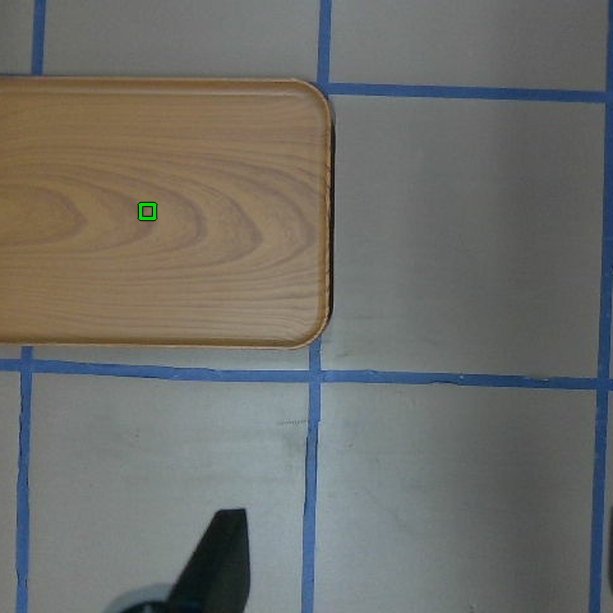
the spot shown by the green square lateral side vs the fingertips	Left
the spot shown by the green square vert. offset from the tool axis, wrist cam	Up: 10.3 centimetres
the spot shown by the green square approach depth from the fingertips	34.9 centimetres
